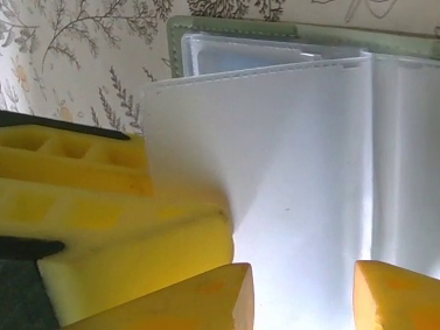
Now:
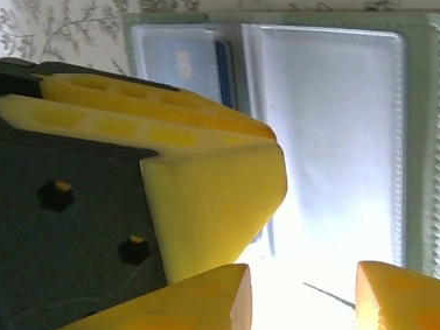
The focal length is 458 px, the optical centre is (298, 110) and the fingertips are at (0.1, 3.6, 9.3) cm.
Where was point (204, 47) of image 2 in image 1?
[294, 71]
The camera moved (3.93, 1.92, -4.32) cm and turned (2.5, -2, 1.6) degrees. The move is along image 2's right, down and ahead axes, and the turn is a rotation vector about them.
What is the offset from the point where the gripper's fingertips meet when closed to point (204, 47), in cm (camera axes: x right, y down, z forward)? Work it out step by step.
In image 1: (294, 71)
Lens distortion: small
Without the rotation = (294, 71) rotated by (-2.5, 2, -1.6) degrees = (309, 91)
Disparity in x = 309 - 204 = 105 px
Pixels from centre = 309 - 298 = 11 px
Depth = (focal length * move right - pixels from centre * move ahead) / disparity = (458 * 3.93 - 11 * (-4.32)) / 105 = (1799.94 - (-47.52)) / 105 = 1847.46 / 105 = 17.6 cm
Right of the camera = (x - centre x) * depth / focal length = (204 - 298) * 17.6 / 458 = -3.6 cm
Down from the camera = (y - centre y) * depth / focal length = (47 - 110) * 17.6 / 458 = -2.4 cm
From the fingertips = (right, down, depth) - fingertips = (-3.6, -2.4, 17.6) - (0.1, 3.6, 9.3) = (-3.7, -6.0, 8.3) cm
Between the fingers? no
